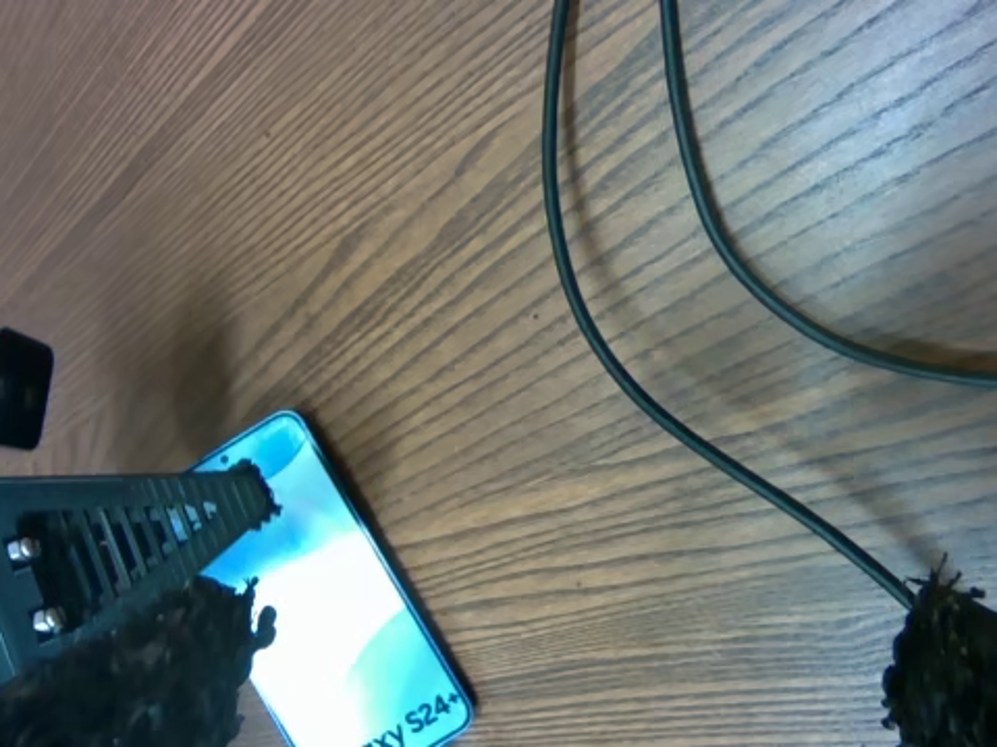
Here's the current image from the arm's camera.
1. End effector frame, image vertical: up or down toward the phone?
Down
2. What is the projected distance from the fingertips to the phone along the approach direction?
Approx. 5.9 in
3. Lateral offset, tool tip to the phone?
Left by 4.1 in
